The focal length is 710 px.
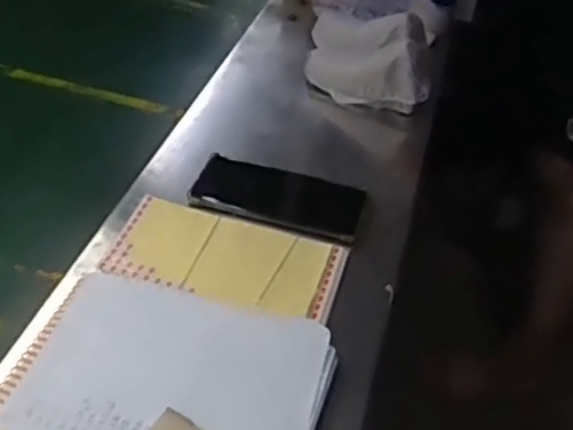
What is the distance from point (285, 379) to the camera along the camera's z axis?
52.0cm

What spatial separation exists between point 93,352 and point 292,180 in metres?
0.260

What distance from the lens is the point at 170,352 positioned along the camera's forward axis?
1.742 ft

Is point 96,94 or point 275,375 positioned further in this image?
point 96,94

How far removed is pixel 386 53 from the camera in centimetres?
81.2

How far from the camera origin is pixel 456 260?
1.647 metres

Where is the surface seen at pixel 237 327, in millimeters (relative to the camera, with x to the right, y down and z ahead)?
(-37, 86, 544)

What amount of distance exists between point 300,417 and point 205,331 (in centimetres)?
9.9

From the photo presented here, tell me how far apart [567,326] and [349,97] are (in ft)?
3.259

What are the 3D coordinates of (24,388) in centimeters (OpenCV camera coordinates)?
(-18.2, 12.0, 49.7)

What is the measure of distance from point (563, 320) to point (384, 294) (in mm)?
1120

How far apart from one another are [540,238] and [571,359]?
276mm

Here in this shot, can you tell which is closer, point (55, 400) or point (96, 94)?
point (55, 400)

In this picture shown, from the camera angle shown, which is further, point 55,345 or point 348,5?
point 348,5

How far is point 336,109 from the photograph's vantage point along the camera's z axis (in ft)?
2.865

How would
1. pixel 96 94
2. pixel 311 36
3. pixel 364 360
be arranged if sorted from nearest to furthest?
pixel 364 360, pixel 96 94, pixel 311 36

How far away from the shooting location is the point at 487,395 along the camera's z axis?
1.449 metres

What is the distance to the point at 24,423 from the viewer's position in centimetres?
47.8

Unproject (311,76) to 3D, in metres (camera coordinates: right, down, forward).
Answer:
(0.030, -0.165, 0.843)

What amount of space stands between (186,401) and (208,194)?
235mm

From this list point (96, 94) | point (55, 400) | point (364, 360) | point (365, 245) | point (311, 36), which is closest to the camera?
point (55, 400)

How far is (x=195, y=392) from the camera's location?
20.28 inches

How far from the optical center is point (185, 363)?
527 millimetres
